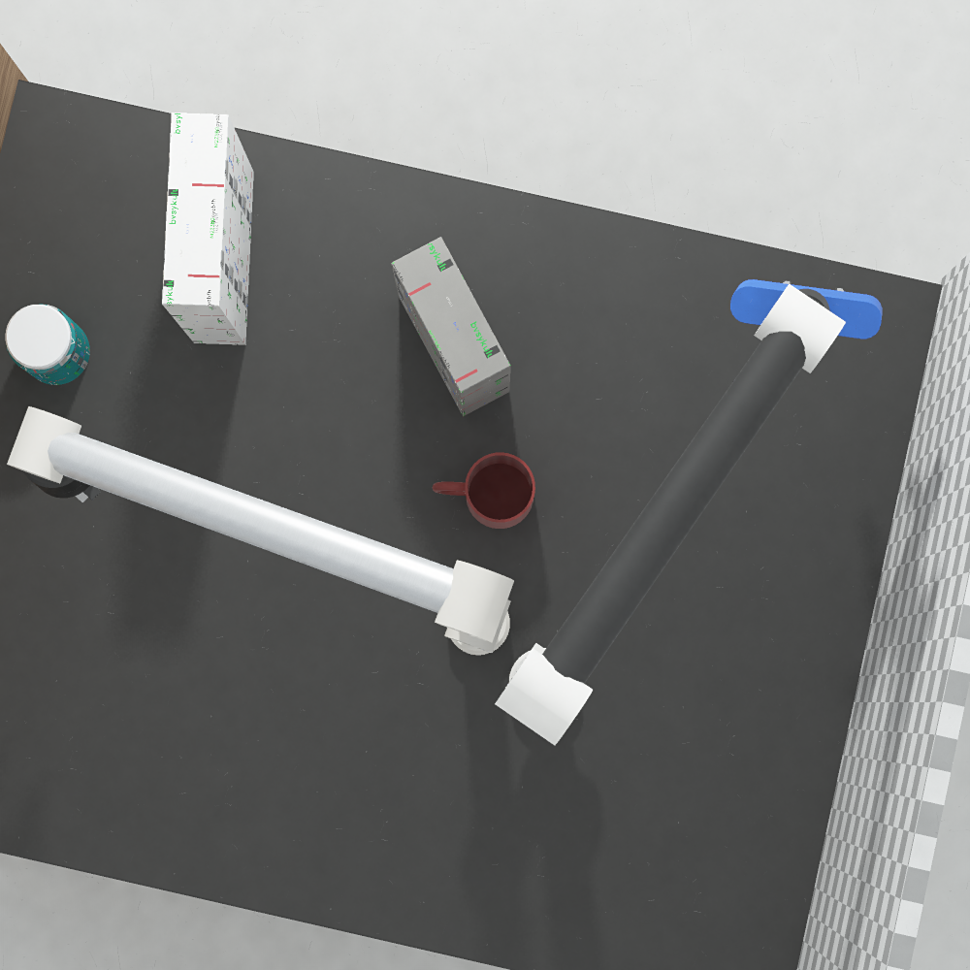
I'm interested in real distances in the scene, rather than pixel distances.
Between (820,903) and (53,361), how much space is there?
1.02m

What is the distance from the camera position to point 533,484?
2.74m

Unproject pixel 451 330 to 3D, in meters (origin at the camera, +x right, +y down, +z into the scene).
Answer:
(-0.035, -0.162, 2.635)

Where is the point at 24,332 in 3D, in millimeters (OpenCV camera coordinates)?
(-498, -165, 2733)

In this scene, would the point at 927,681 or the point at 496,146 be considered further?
the point at 496,146

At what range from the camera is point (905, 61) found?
3.50m

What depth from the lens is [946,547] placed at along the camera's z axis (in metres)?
2.44

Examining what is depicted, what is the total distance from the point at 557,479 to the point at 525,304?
203 mm

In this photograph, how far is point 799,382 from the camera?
9.360 ft

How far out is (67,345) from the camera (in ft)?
8.97

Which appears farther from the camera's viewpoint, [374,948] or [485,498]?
[374,948]

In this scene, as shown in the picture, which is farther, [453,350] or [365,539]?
[453,350]

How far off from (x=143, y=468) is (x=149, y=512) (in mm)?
529

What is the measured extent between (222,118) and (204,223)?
0.11 meters

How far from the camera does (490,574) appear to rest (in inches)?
86.21

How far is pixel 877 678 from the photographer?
2687mm

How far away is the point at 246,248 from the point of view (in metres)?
2.83
